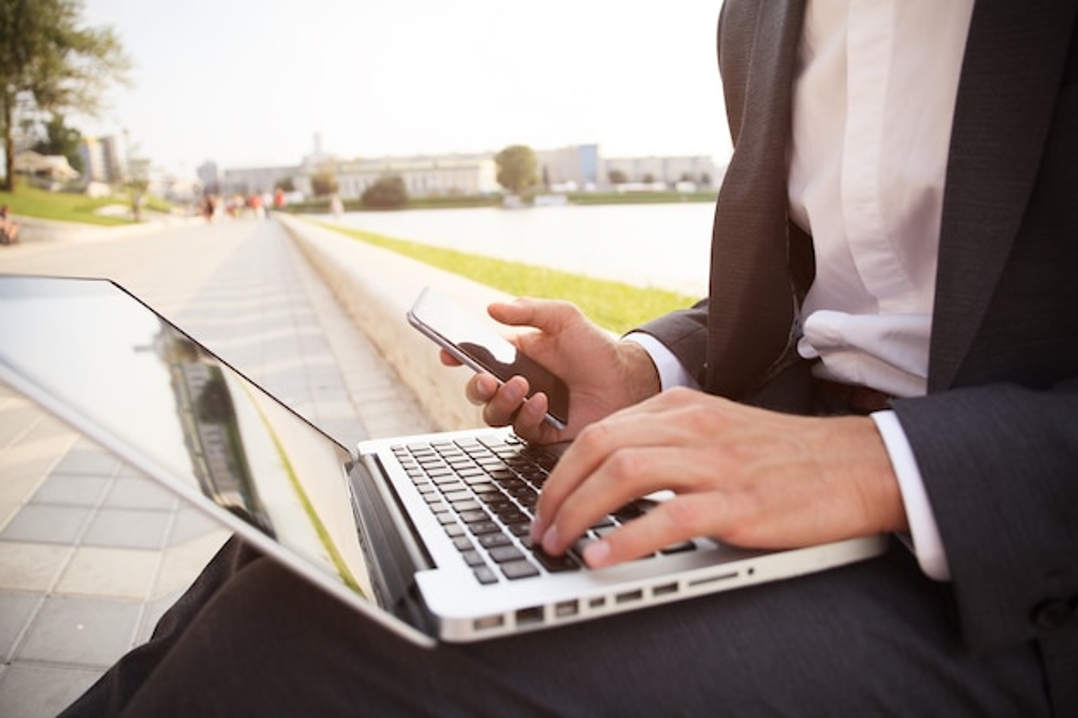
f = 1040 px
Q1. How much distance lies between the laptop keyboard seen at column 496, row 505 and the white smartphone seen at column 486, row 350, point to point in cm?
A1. approximately 12.9cm

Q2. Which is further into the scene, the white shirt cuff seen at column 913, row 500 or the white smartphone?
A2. the white smartphone

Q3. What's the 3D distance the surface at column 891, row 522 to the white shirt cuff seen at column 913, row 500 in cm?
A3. approximately 1.6cm

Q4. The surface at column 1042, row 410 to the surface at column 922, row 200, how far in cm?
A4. approximately 13.9cm

